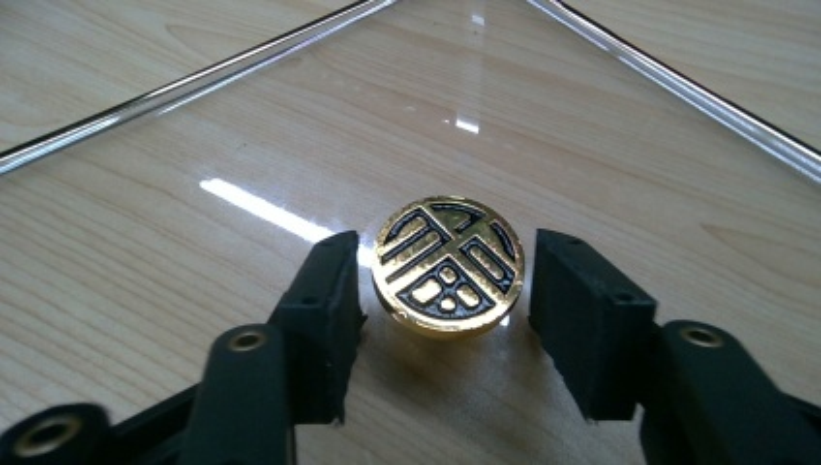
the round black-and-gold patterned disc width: 0.030 m
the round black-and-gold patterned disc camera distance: 0.084 m
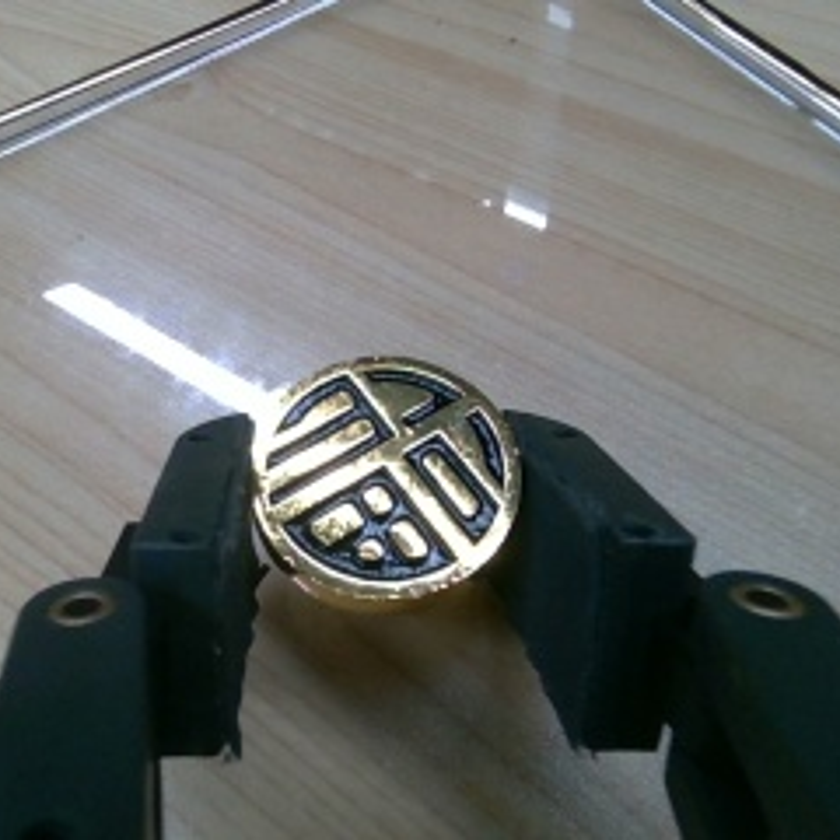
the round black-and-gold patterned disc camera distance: 0.088 m
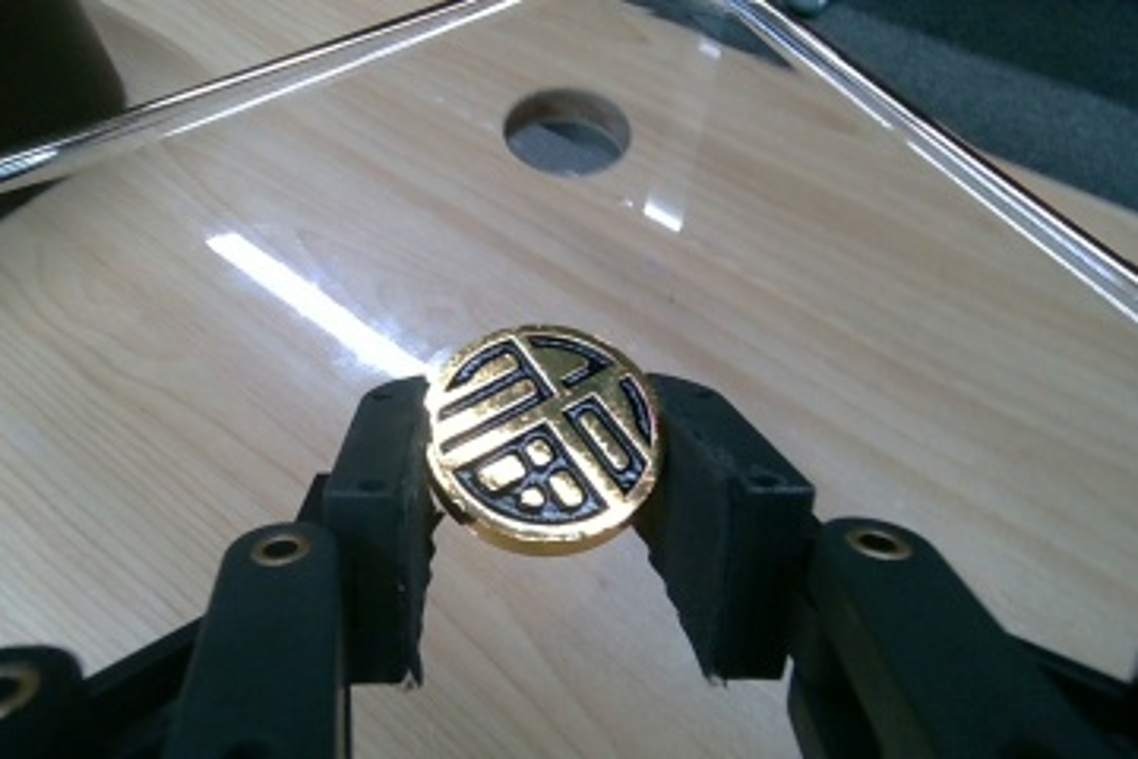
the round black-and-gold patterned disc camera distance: 0.089 m
